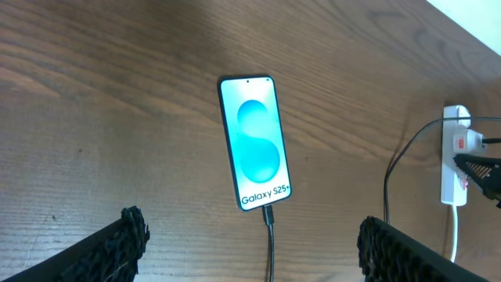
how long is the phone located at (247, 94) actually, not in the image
6.2 in

